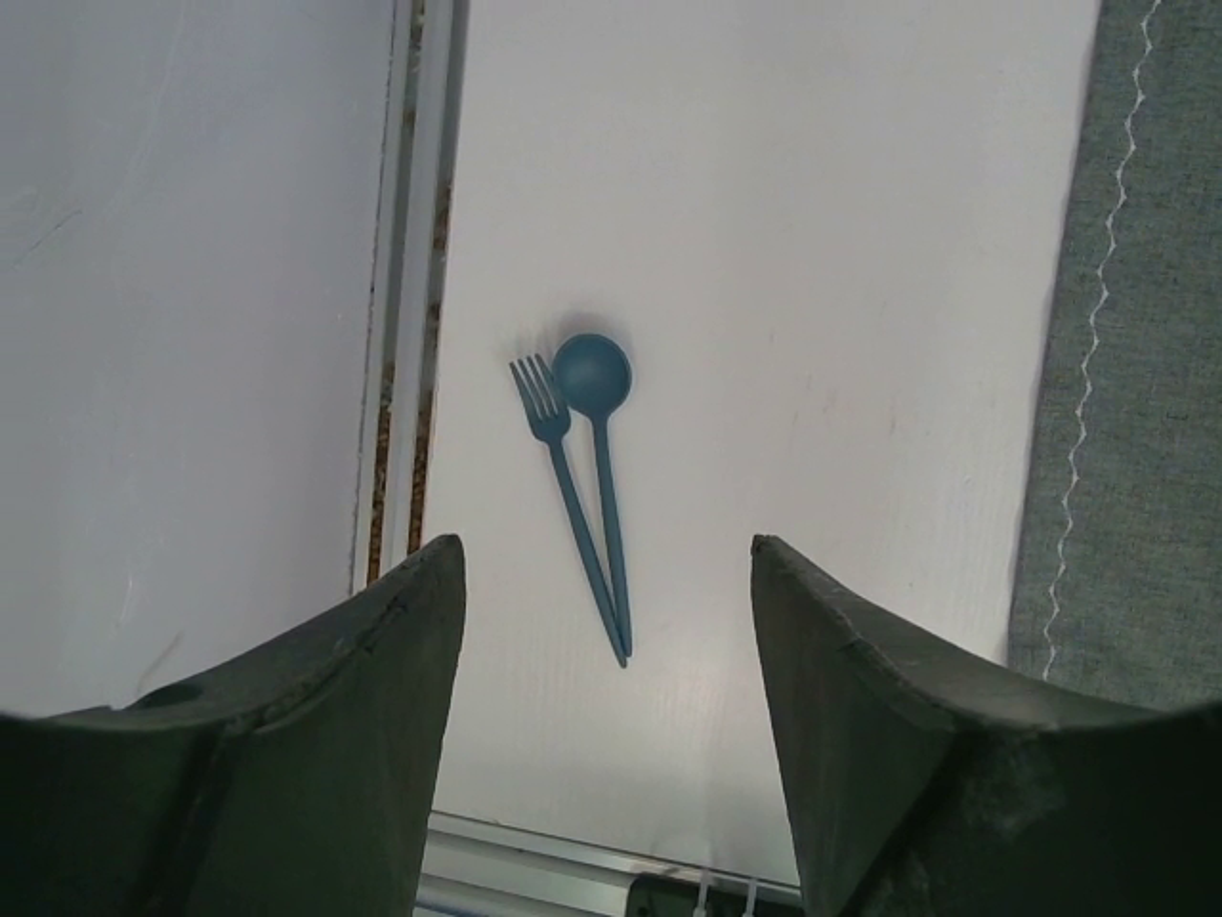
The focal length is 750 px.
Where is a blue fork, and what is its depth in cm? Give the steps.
Pixel: (545, 405)
Opposite edges: (529, 358), (616, 619)
Size in pixels = √((616 − 529)² + (619 − 358)²) = 275 px
Actual size ≈ 15.3 cm
Depth = focal length × actual size ÷ size in pixels = 750 × 15.3 ÷ 275 = 41.7 cm
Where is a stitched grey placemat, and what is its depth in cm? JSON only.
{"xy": [1117, 581], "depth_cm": 37.1}
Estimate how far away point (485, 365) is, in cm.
41.8
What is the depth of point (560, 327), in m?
0.41
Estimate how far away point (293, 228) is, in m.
0.39
